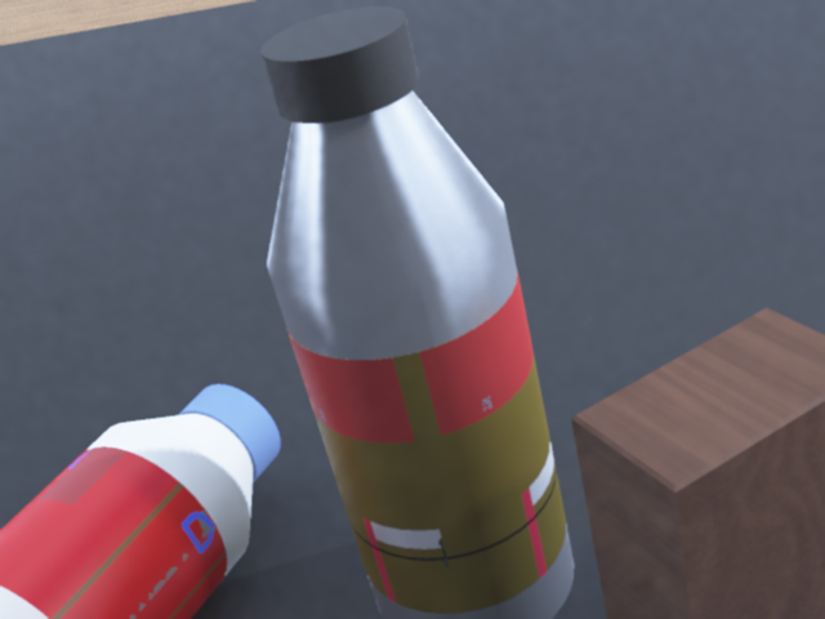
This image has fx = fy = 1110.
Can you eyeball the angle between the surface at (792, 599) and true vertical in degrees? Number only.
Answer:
0
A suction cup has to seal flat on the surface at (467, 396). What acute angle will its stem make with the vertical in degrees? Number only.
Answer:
90
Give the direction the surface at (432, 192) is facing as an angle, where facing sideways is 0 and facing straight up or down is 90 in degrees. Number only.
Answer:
25
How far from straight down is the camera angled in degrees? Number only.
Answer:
60
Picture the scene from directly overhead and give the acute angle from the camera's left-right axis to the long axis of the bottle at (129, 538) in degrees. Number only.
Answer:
62
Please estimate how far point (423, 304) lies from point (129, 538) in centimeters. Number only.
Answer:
10
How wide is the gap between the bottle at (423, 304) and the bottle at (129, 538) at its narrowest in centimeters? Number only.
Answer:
3
